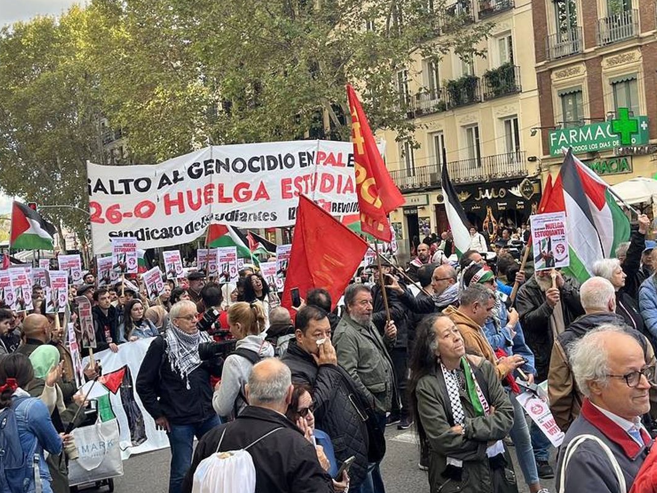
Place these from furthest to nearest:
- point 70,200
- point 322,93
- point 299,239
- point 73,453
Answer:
point 70,200
point 322,93
point 299,239
point 73,453

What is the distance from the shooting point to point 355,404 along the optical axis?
16.8 feet

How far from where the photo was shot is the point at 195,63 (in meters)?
32.5

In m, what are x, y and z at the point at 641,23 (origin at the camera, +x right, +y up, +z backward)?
(10.39, 7.40, -28.09)

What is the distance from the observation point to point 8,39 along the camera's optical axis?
47.8 m

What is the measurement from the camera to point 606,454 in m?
2.59

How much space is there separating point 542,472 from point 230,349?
2.85 meters

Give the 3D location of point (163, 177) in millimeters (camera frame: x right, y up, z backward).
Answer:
(-2262, 948, -11785)

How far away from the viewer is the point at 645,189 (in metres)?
20.2

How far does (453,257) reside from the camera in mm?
19148

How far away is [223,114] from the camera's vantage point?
103 ft

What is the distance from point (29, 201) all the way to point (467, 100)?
2708cm

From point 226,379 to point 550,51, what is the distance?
29187 mm

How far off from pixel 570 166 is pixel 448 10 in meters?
28.7

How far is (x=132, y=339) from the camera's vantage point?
10178 millimetres

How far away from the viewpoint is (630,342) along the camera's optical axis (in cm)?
279

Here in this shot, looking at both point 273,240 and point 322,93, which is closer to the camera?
point 322,93

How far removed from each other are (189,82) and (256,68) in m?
5.48

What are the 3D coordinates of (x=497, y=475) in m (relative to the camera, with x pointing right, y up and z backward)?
(0.86, -1.17, -4.29)

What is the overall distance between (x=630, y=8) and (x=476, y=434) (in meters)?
27.6

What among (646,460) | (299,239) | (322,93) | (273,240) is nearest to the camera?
(646,460)

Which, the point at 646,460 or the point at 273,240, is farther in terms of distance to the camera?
the point at 273,240

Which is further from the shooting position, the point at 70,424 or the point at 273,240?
the point at 273,240
